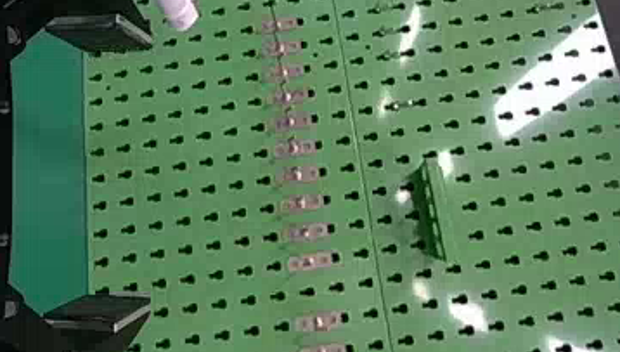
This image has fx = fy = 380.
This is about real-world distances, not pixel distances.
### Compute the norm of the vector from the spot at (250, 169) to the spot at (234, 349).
About 30.4 centimeters.

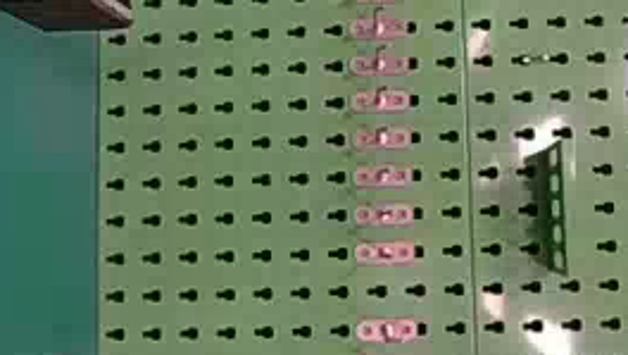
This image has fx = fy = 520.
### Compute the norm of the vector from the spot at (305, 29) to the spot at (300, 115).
About 12.0 centimeters.

